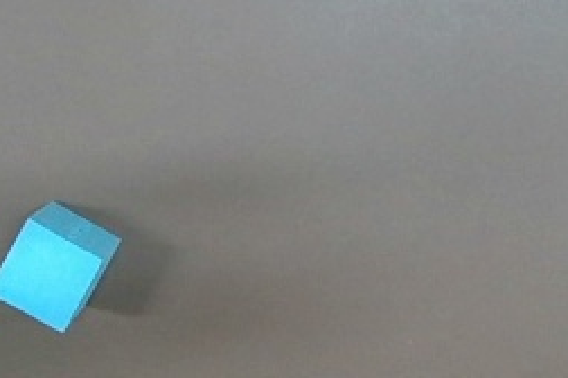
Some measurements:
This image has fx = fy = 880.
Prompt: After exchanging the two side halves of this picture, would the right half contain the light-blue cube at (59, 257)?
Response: yes

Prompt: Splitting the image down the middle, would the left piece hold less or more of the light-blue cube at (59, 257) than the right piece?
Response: more

